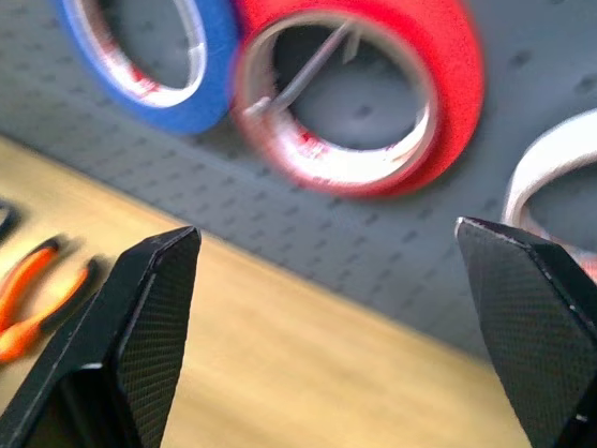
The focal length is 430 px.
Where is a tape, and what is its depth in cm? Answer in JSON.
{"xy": [404, 9], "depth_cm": 16.0}
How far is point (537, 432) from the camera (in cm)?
7.2
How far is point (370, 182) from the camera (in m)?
0.222
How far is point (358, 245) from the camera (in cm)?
30.6
